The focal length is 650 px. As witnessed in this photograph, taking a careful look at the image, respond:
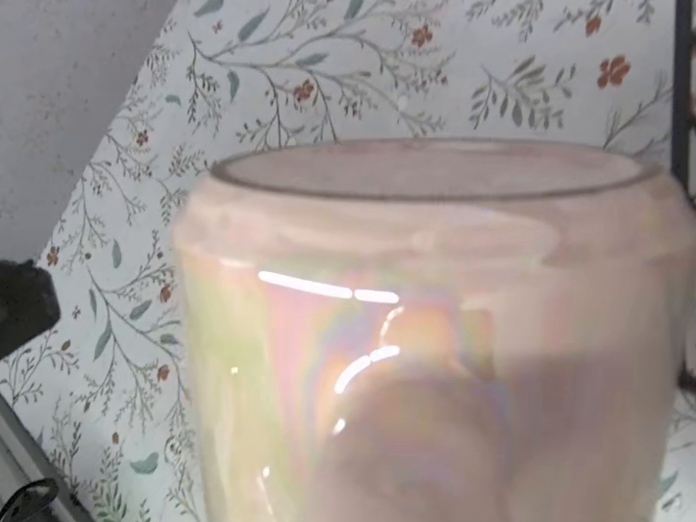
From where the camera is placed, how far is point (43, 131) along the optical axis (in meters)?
0.629

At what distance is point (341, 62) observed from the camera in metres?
0.458

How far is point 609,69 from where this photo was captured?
0.345m

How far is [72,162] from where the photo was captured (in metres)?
0.656

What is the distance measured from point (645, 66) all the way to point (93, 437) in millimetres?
416

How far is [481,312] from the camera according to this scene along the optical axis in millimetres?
72

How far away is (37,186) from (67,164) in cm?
3.3

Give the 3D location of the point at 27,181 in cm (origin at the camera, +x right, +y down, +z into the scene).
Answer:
(-29.5, -6.3, 63.2)

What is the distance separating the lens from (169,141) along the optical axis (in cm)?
53.5

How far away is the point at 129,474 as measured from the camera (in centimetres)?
43.2

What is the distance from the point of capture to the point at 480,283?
0.072 metres

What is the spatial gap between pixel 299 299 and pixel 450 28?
372 millimetres

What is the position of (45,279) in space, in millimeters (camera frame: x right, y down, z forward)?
(-88, 7, 195)

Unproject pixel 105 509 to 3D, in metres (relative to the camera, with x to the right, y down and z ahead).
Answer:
(-0.166, 0.162, 0.434)

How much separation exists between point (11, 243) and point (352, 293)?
2.131 feet

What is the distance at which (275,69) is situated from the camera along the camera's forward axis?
0.493m
